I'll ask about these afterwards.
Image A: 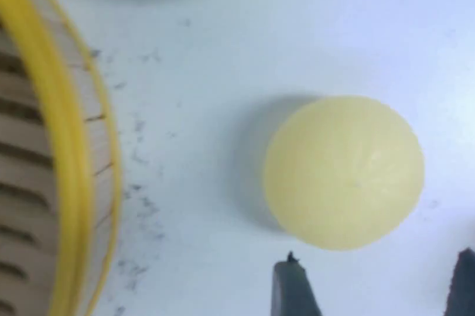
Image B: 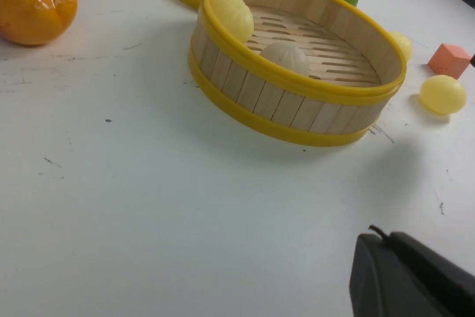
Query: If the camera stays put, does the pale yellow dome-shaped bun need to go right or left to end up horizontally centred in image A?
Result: Left.
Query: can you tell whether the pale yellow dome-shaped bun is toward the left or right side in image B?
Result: Right.
